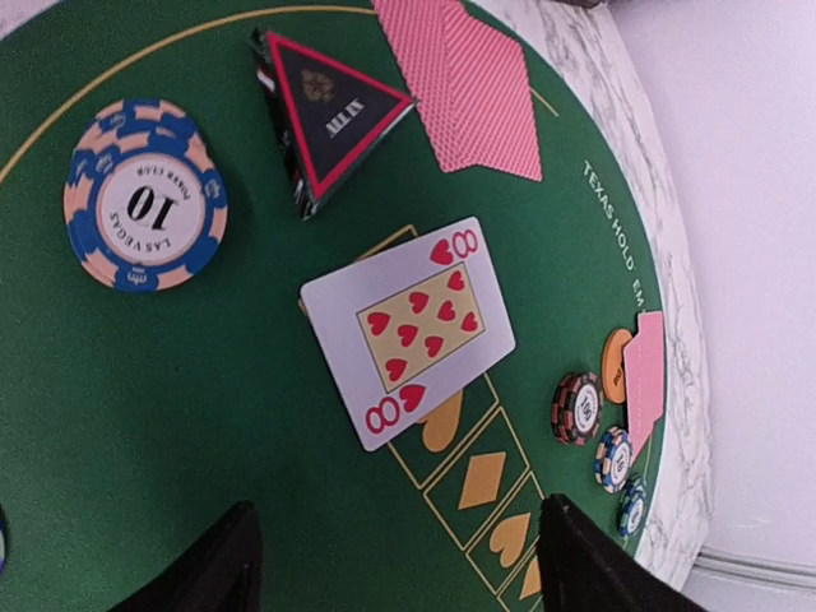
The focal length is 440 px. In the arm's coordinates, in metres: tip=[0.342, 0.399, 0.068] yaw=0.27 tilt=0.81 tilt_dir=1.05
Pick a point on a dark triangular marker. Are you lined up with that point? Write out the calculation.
Dark triangular marker: at (335, 111)
Where the gripper would land, going straight down: (307, 472)
Gap right in the image: about 0.004 m
Gap up in the image: about 0.119 m
Image right, in the arm's axes = (cos(yaw), sin(yaw)) = (cos(0.27), sin(0.27)) = (0.964, 0.267)
Image up, in the arm's axes = (-sin(yaw), cos(yaw)) = (-0.267, 0.964)
Move = gap right * image right + gap up * image up = 0.004 * (0.964, 0.267) + 0.119 * (-0.267, 0.964) = (-0.028, 0.116) m
New position = tip + move = (0.342, 0.399) + (-0.028, 0.116) = (0.314, 0.515) m
Distance to move = sqrt((-0.028)^2 + 0.116^2) = 0.119 m
Lined up (within 0.02 m)? 0.119 >= 0.02, so no
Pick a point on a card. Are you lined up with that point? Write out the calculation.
Card: at (412, 321)
Where the gripper would land, going straight down: (307, 472)
Gap right in the image: about 0.043 m
Gap up in the image: about 0.050 m
Image right, in the arm's axes = (cos(yaw), sin(yaw)) = (cos(0.27), sin(0.27)) = (0.964, 0.267)
Image up, in the arm's axes = (-sin(yaw), cos(yaw)) = (-0.267, 0.964)
Move = gap right * image right + gap up * image up = 0.043 * (0.964, 0.267) + 0.050 * (-0.267, 0.964) = (0.028, 0.060) m
New position = tip + move = (0.342, 0.399) + (0.028, 0.060) = (0.370, 0.459) m
Distance to move = sqrt(0.028^2 + 0.060^2) = 0.066 m
Lined up (within 0.02 m)? 0.066 >= 0.02, so no
